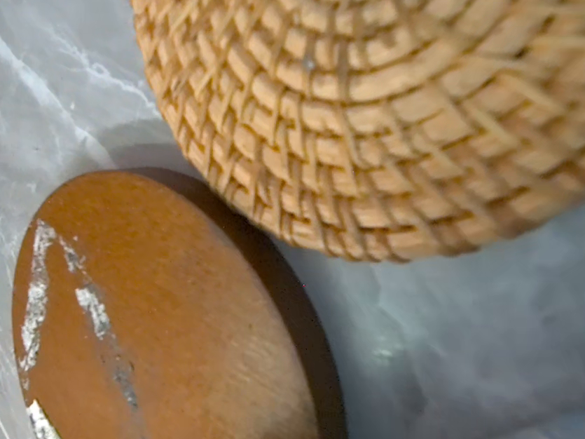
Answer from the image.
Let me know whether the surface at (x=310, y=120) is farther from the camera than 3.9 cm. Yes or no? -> yes
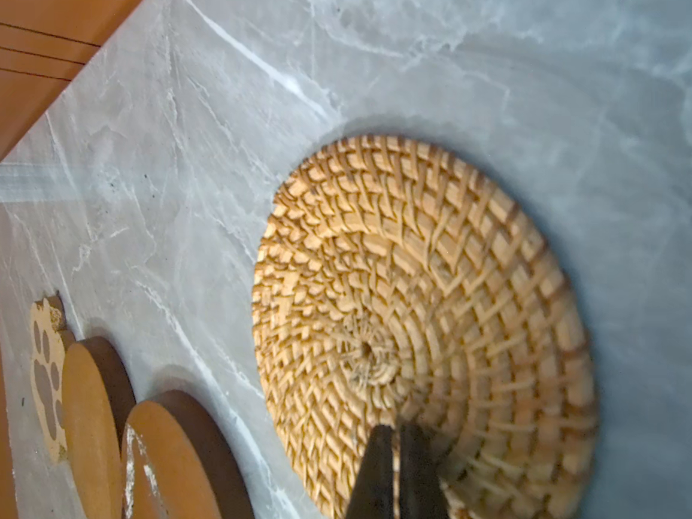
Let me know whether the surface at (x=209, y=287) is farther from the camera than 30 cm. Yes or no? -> no
